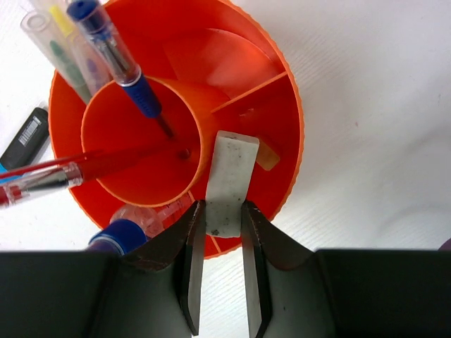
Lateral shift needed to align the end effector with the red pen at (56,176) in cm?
7 cm left.
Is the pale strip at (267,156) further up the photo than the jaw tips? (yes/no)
Yes.
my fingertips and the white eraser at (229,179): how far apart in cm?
Around 2 cm.
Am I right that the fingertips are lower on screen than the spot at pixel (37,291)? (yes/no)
No.
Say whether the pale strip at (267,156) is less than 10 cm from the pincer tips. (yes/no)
Yes.
